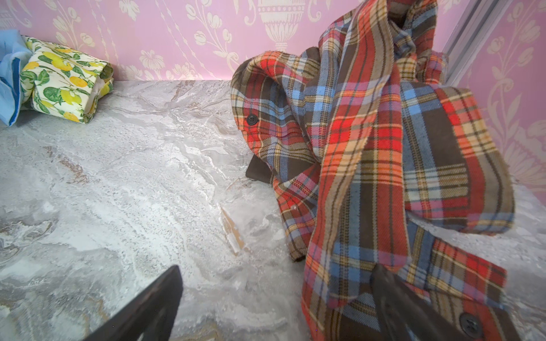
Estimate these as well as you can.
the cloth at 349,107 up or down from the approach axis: up
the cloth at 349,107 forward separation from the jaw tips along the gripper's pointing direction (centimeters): 8
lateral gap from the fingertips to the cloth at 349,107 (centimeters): right: 6
